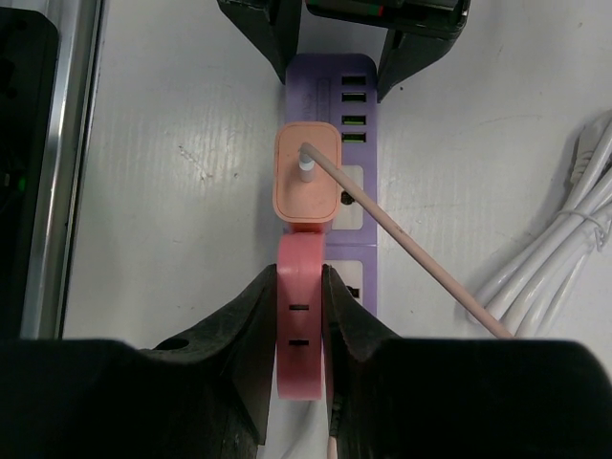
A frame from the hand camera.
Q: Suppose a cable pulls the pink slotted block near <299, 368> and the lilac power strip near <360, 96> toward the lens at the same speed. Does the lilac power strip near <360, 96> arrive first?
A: no
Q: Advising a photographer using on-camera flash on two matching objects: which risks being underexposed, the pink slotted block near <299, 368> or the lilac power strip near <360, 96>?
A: the lilac power strip
